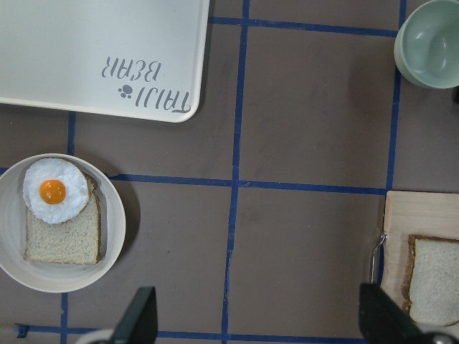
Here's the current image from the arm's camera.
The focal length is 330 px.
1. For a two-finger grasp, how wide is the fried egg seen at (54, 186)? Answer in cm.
9.1 cm.
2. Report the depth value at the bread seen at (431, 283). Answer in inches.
19.8 in.
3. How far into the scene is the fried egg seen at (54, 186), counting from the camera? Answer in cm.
46.3 cm.
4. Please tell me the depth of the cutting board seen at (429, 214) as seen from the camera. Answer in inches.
19.9 in.
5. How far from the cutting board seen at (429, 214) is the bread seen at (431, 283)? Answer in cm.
10.4 cm.
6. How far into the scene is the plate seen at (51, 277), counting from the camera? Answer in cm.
49.2 cm.
